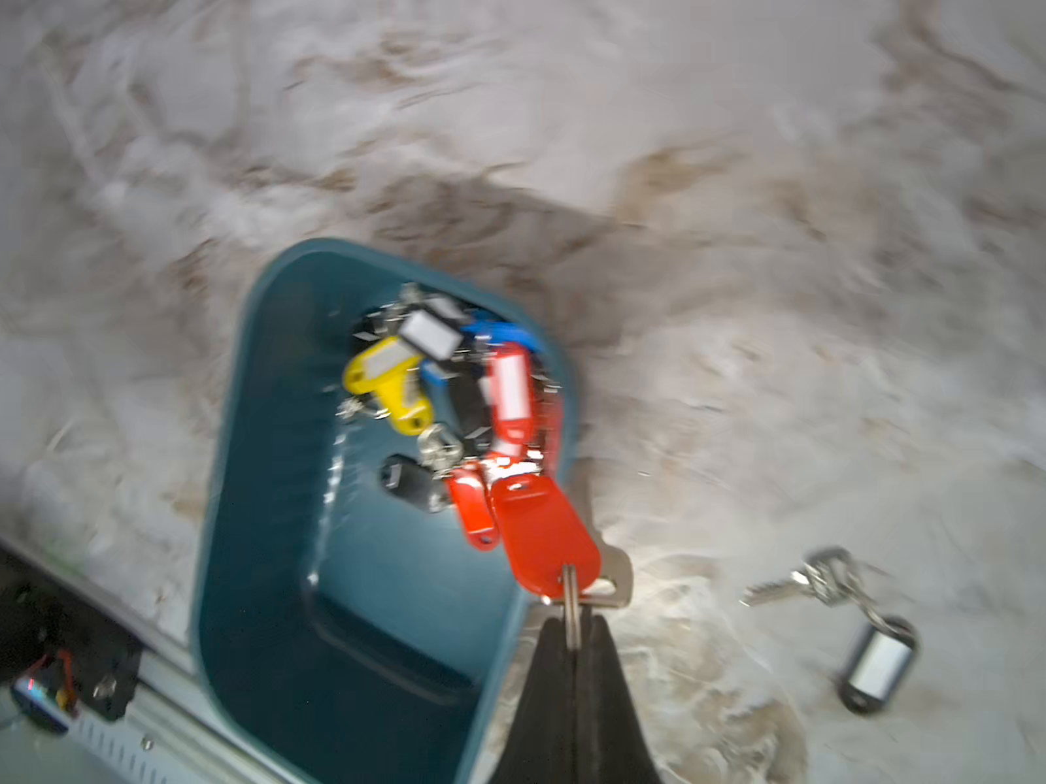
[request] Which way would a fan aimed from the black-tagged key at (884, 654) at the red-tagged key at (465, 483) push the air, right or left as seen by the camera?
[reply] left
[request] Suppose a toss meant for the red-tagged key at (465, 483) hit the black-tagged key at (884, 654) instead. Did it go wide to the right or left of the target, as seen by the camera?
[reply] right
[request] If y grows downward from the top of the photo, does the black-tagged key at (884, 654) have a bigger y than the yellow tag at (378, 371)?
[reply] yes
